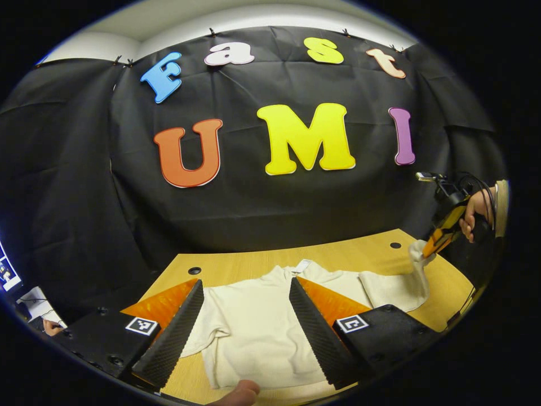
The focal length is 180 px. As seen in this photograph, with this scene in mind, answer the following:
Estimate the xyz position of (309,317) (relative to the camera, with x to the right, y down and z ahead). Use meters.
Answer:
(0.028, 0.082, 0.092)

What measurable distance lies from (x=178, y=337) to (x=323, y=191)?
65.7 centimetres

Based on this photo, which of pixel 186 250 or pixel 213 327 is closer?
pixel 213 327

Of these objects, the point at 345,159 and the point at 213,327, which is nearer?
the point at 213,327

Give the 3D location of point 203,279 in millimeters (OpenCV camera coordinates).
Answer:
(-228, 304, 544)

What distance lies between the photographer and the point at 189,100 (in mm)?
586

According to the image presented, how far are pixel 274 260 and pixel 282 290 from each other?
0.18 metres

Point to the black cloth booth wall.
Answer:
[75, 186]

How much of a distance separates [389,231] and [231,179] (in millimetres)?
788

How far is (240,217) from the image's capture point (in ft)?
2.25

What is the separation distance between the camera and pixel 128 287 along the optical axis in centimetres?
61.9

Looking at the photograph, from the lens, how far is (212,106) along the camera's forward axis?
23.66 inches

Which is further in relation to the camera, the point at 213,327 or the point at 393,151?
the point at 393,151

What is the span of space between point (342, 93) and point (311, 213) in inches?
23.06

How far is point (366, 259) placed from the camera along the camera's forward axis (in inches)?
22.70

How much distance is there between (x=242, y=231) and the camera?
0.70 meters

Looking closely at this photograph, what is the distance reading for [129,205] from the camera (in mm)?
657

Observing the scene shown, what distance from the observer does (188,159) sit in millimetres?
640
